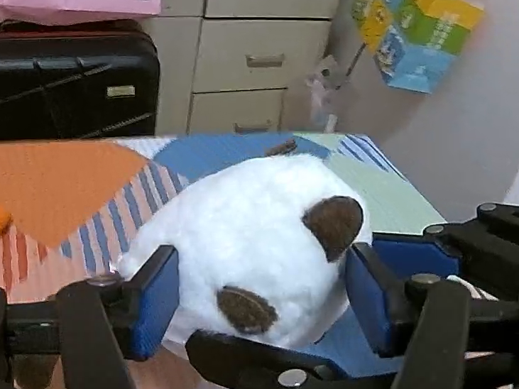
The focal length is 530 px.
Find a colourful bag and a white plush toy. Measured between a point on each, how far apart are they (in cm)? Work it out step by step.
Colourful bag: pixel (414, 27), depth ~ 86.2 cm
White plush toy: pixel (263, 232), depth ~ 15.1 cm
Offset across the image ~ 33.4 cm
Depth offset = 86.2 - 15.1 = 71.1 cm
Straight-line distance = sqrt(offset across the image**2 + depth offset**2) = sqrt(33.4**2 + 71.1**2) = 78.6 cm
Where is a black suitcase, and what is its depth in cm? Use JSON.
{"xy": [31, 81], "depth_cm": 81.0}
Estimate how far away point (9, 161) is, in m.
0.364
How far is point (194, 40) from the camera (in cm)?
116.3
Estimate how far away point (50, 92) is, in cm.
83.1
